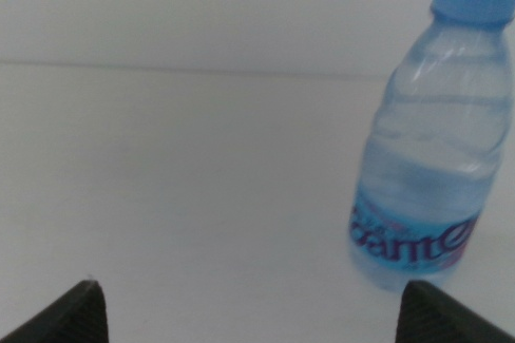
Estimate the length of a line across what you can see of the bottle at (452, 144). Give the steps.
Actual size ≈ 6.7 cm
Edge pixels: (374, 118), (501, 161)
Size in pixels = sqrt((501 - 374)^2 + (161 - 118)^2) = 134 px
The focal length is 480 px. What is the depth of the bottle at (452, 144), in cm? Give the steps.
Distance = focal length * actual size / size in pixels = 480 * 6.7 / 134 = 24.0 cm
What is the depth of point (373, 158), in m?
0.251
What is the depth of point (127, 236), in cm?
32.5
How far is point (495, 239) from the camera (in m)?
0.314
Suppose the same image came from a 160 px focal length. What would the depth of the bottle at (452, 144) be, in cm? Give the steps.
Distance = focal length * actual size / size in pixels = 160 * 6.7 / 134 = 8.0 cm
